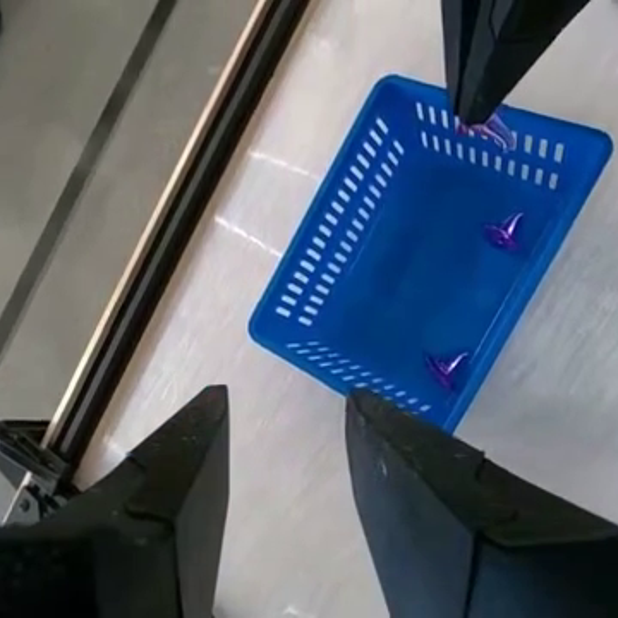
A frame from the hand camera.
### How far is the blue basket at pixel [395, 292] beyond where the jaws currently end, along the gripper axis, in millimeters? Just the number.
206

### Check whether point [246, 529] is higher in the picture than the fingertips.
no

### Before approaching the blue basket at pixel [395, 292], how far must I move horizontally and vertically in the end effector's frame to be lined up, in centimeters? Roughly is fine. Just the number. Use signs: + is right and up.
[8, -4]

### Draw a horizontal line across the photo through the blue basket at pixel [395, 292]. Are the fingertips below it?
yes

